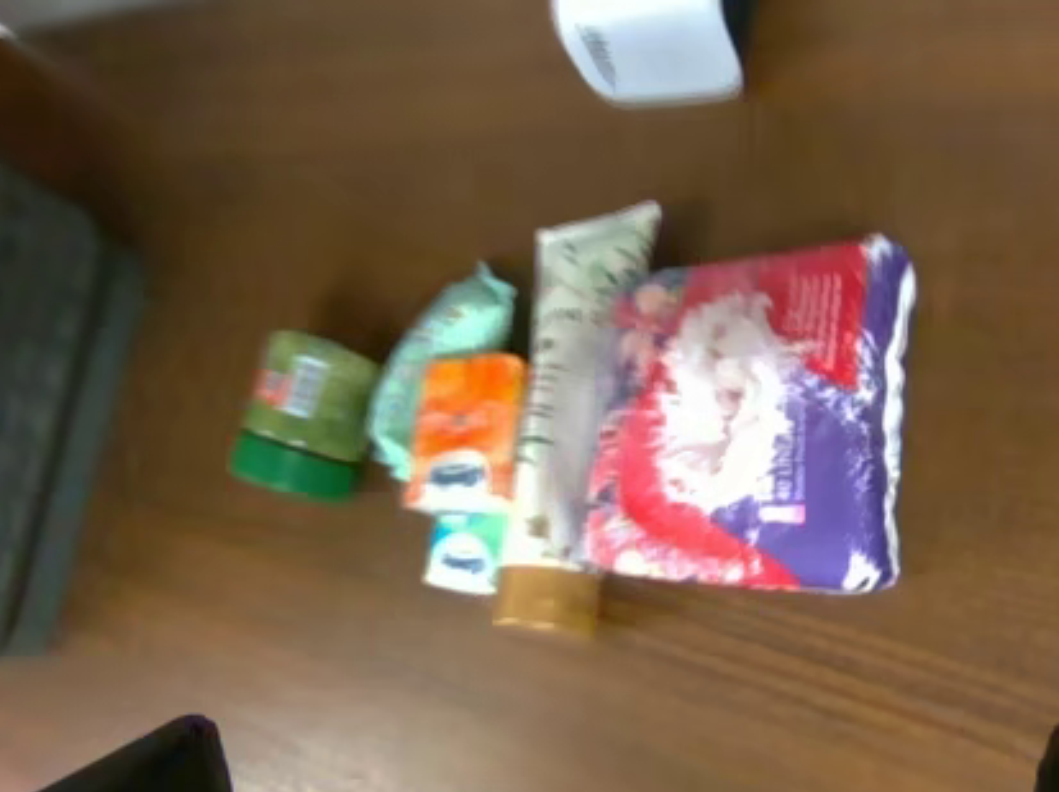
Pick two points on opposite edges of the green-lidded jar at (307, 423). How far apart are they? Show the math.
True size: about 8.3 cm
Edge pixels: (288, 491), (330, 343)
Size in the image = sqrt((330 - 288)^2 + (491 - 343)^2) = 154 px
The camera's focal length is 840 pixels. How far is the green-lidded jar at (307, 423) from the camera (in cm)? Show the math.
Depth = focal length * true size / size in the image = 840 * 8.3 / 154 = 45.3 cm
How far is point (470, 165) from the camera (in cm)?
50.4
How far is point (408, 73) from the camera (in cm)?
54.9
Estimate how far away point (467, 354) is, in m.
0.416
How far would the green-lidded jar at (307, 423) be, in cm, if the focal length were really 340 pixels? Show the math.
Depth = focal length * true size / size in the image = 340 * 8.3 / 154 = 18.3 cm
